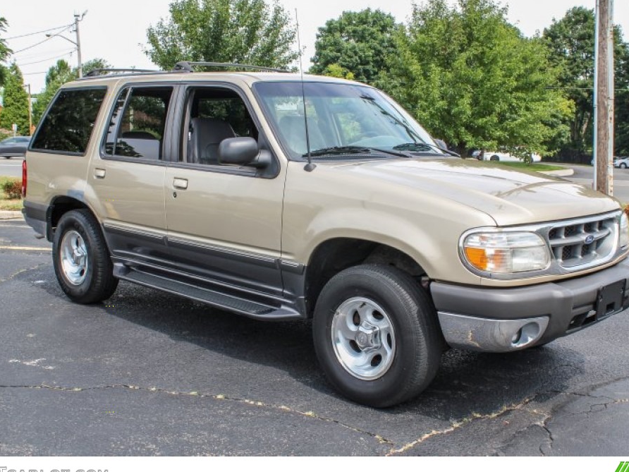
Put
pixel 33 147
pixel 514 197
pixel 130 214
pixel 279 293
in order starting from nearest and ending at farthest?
pixel 514 197, pixel 279 293, pixel 130 214, pixel 33 147

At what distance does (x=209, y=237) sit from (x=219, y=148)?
78 centimetres

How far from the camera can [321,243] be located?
4.35 meters

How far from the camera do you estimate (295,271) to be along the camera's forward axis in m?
4.51

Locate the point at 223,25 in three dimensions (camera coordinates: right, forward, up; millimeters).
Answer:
(-2727, 21205, 6327)

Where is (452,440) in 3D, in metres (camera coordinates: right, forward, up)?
(0.73, 3.75, -1.08)

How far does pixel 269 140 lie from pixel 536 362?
2.46 meters

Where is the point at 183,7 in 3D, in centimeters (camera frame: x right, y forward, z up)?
(-398, 2145, 695)

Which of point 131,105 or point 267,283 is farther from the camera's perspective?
point 131,105

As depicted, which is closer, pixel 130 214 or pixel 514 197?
pixel 514 197

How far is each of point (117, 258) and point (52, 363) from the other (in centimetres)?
126

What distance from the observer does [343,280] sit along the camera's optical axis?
4.16 meters

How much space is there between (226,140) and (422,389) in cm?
193

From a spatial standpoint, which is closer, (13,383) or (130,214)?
(13,383)

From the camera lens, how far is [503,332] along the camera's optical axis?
3.67 meters

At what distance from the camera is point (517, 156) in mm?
30184

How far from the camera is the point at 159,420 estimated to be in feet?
13.0

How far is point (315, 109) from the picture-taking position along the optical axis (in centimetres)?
504

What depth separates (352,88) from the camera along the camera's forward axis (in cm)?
557

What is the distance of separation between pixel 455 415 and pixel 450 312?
70 cm

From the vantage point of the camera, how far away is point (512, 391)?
4471mm

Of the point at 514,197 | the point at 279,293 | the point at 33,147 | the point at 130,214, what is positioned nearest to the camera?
the point at 514,197

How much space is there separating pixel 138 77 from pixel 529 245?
3729mm
